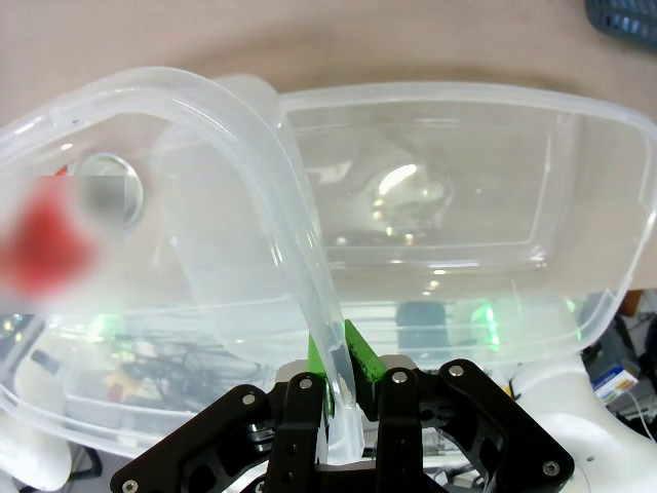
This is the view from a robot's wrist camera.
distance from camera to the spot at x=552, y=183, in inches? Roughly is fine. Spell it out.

Eleven inches.

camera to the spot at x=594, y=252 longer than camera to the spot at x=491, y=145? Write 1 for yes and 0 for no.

1

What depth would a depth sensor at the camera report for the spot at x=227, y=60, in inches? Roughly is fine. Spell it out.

Ten inches.

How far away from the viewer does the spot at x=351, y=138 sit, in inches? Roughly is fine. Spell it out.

Eleven inches.

